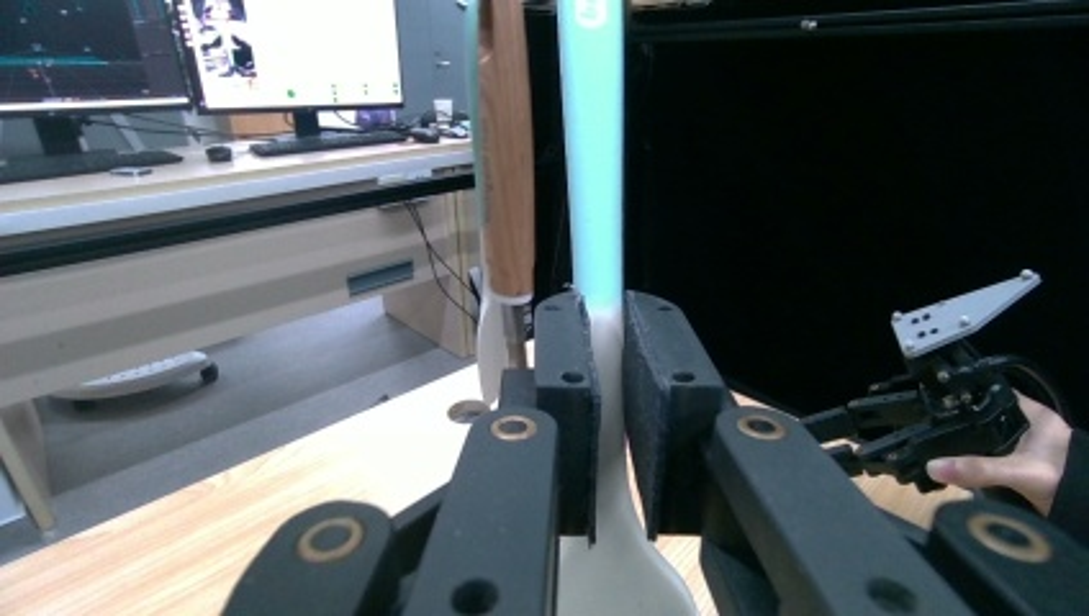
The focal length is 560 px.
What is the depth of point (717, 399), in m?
0.077
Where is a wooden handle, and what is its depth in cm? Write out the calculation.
Location: (504, 129)
Opposite edges: (482, 149), (534, 147)
Size in pixels = sqrt((534 - 482)**2 + (149 - 147)**2) = 52 px
Actual size ~ 1.9 cm
Depth = focal length * actual size / size in pixels = 560 * 1.9 / 52 = 20.5 cm
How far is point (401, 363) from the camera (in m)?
1.929
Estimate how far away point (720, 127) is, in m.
1.130
